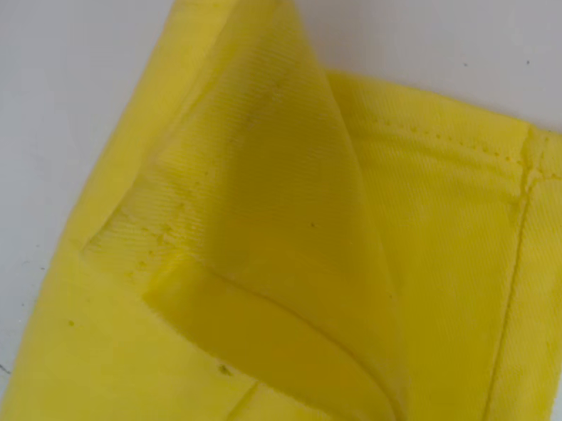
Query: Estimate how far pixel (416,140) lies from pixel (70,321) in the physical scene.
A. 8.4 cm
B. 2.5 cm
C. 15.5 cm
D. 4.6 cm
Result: C. 15.5 cm
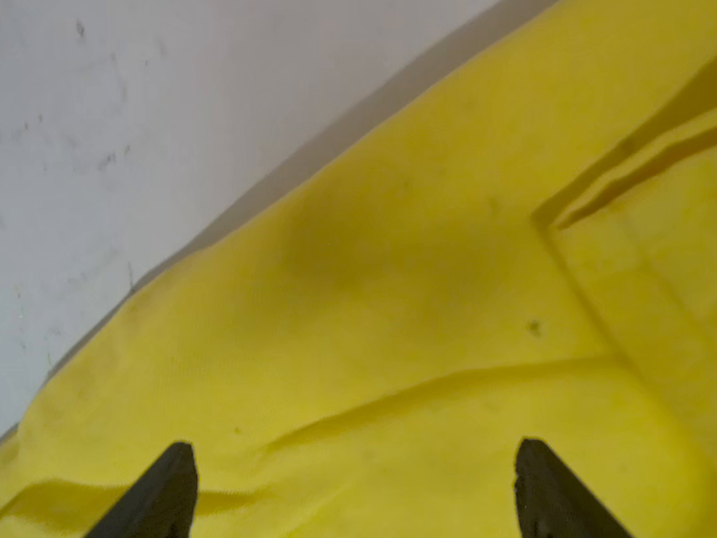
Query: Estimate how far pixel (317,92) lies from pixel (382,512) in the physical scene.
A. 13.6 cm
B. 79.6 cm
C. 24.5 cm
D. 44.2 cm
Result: A. 13.6 cm
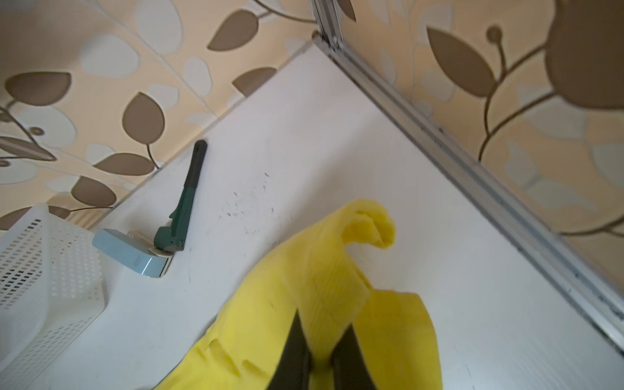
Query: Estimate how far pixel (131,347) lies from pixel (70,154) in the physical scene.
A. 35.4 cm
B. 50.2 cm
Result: A. 35.4 cm
